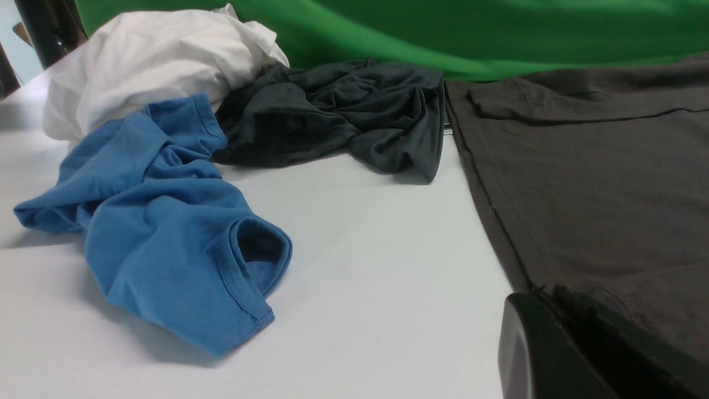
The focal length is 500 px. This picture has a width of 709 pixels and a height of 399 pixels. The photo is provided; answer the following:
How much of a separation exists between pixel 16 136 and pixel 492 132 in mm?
583

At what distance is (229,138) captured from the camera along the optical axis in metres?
0.497

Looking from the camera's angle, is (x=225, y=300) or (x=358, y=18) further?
(x=358, y=18)

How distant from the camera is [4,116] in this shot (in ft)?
2.302

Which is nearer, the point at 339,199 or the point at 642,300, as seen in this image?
the point at 642,300

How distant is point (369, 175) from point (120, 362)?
0.859ft

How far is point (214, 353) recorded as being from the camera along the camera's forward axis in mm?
306

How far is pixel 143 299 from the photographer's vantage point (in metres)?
0.321

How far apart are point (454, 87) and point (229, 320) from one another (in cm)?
41.8

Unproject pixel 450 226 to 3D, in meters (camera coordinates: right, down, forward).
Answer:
(0.076, 0.017, 0.403)

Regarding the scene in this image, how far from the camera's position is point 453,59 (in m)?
0.624

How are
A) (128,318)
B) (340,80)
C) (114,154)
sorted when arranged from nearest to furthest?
(128,318)
(114,154)
(340,80)

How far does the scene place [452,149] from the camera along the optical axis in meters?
0.509

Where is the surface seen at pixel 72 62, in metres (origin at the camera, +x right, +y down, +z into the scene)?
(-0.298, -0.151, 0.527)

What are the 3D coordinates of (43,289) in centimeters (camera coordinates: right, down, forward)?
(-24.1, 6.5, 38.7)

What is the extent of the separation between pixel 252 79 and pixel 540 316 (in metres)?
0.488

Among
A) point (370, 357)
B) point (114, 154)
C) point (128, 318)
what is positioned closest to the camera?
point (370, 357)

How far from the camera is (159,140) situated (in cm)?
44.6

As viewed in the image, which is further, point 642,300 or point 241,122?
point 241,122

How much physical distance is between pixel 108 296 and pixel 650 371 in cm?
34.4

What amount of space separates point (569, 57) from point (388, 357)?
0.494 meters

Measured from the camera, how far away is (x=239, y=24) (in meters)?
0.526

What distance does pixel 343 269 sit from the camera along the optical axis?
374 millimetres
